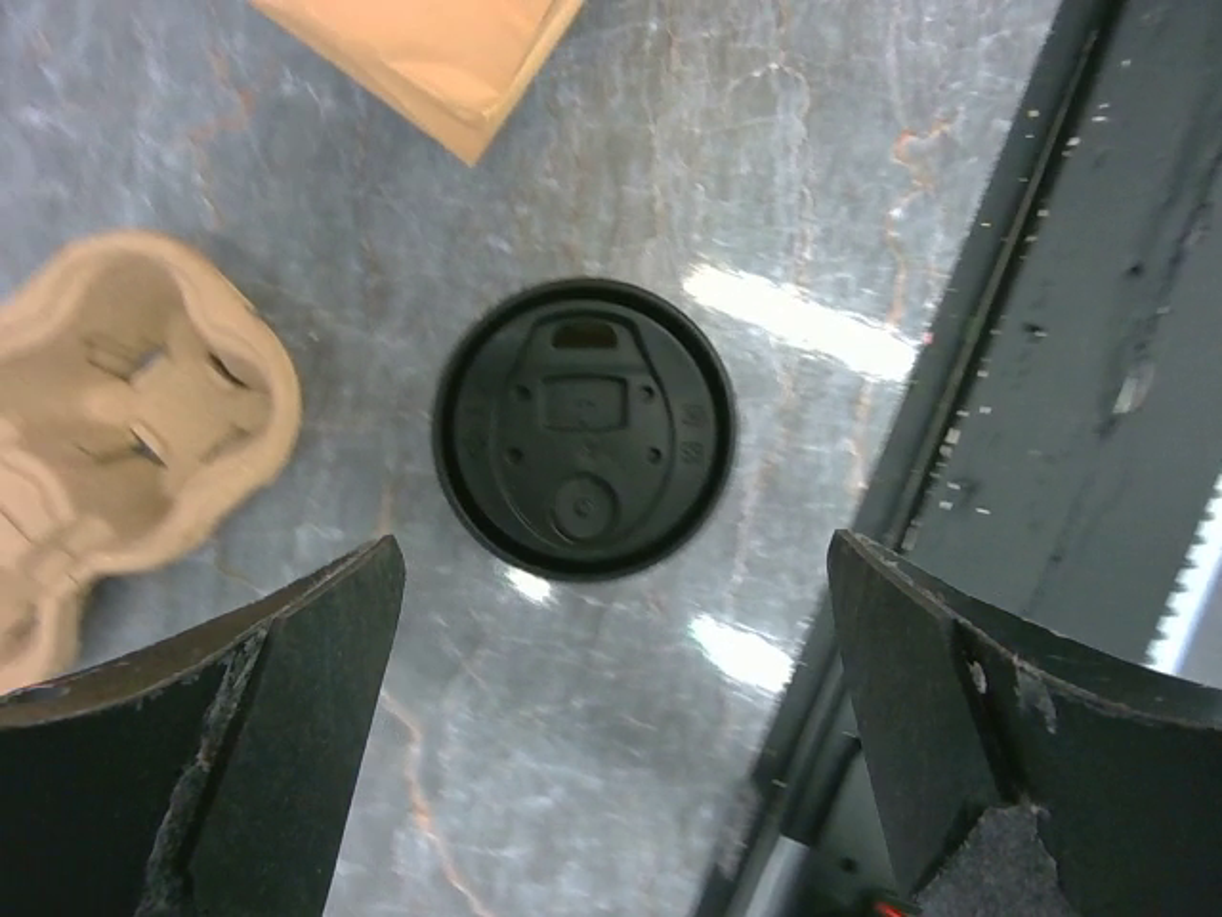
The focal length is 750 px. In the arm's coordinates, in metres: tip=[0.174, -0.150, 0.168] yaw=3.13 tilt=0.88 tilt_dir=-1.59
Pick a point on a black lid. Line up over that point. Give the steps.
Black lid: pixel (583, 430)
Spot straight below the gripper: (615, 528)
Offset right in the picture ≈ -0.008 m
Offset up in the picture ≈ 0.027 m
Picture right, in the arm's axes = (cos(yaw), sin(yaw)) = (cos(3.13), sin(3.13)) = (-1.000, 0.012)
Picture up, in the arm's axes = (-sin(yaw), cos(yaw)) = (-0.012, -1.000)
Move = offset right * picture right + offset up * picture up = -0.008 * (-1.000, 0.012) + 0.027 * (-0.012, -1.000) = (0.008, -0.027) m
Goal = tip + move = (0.174, -0.150) + (0.008, -0.027) = (0.182, -0.177) m
Length of the move = sqrt(0.008^2 + (-0.027)^2) = 0.028 m
Lined up before the move (within 0.02 m)? 0.028 >= 0.02, so no
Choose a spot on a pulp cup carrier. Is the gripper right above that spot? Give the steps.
Pulp cup carrier: pixel (115, 402)
Spot straight below the gripper: (615, 528)
Offset right in the picture ≈ -0.197 m
Offset up in the picture ≈ 0.044 m
Picture right, in the arm's axes = (cos(yaw), sin(yaw)) = (cos(3.13), sin(3.13)) = (-1.000, 0.012)
Picture up, in the arm's axes = (-sin(yaw), cos(yaw)) = (-0.012, -1.000)
Move = offset right * picture right + offset up * picture up = -0.197 * (-1.000, 0.012) + 0.044 * (-0.012, -1.000) = (0.196, -0.046) m
Goal = tip + move = (0.174, -0.150) + (0.196, -0.046) = (0.370, -0.196) m
Length of the move = sqrt(0.196^2 + (-0.046)^2) = 0.201 m
Lined up (within 0.02 m)? 0.201 >= 0.02, so no
